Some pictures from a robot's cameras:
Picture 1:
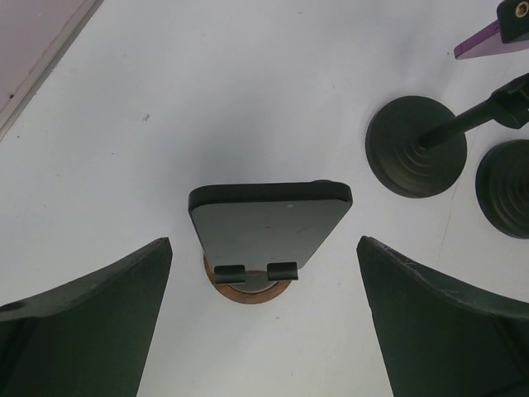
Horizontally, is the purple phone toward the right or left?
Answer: right
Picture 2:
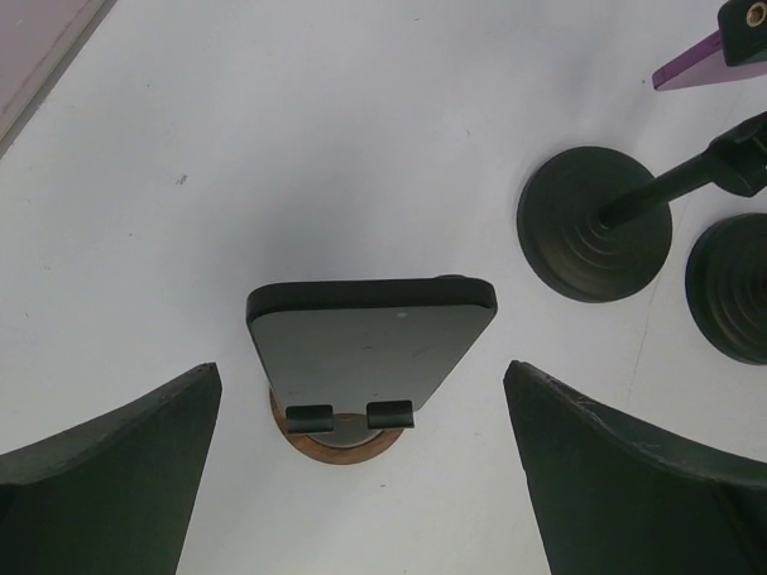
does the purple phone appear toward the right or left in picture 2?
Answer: right
